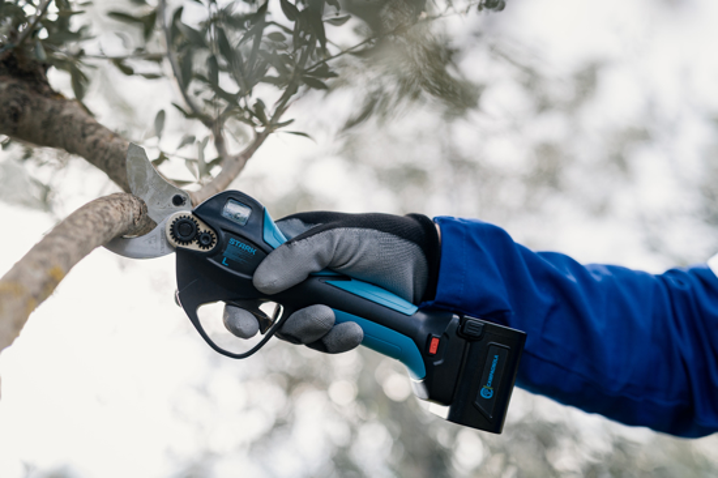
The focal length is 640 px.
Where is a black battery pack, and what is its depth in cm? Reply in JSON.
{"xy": [486, 374], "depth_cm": 44.9}
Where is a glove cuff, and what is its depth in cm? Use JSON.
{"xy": [430, 252], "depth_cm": 46.6}
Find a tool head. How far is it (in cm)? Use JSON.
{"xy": [156, 204], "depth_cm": 37.6}
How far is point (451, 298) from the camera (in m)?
0.459
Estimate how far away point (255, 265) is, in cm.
40.1
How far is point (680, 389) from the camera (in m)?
0.489
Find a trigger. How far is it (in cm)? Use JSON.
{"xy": [255, 312], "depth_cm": 41.3}
